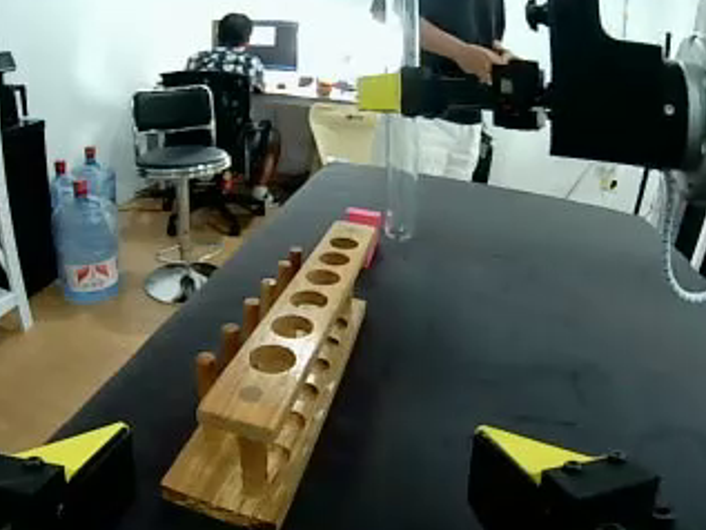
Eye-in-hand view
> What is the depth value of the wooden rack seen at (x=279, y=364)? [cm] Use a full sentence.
From the viewpoint of this photo, the wooden rack seen at (x=279, y=364) is 22.7 cm away.
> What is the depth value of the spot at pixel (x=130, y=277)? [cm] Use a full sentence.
From the viewpoint of this photo, the spot at pixel (x=130, y=277) is 189.9 cm away.
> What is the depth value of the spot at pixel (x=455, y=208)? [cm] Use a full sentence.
From the viewpoint of this photo, the spot at pixel (x=455, y=208) is 76.0 cm away.
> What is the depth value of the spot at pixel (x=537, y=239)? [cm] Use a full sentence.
From the viewpoint of this photo, the spot at pixel (x=537, y=239) is 67.9 cm away.
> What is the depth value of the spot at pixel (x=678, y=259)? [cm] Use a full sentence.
From the viewpoint of this photo, the spot at pixel (x=678, y=259) is 68.2 cm away.
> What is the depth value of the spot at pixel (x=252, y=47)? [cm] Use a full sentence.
From the viewpoint of this photo, the spot at pixel (x=252, y=47) is 269.8 cm away.
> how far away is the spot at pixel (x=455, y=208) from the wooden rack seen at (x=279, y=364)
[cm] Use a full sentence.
The spot at pixel (x=455, y=208) lies at a distance from the wooden rack seen at (x=279, y=364) of about 58.8 cm.
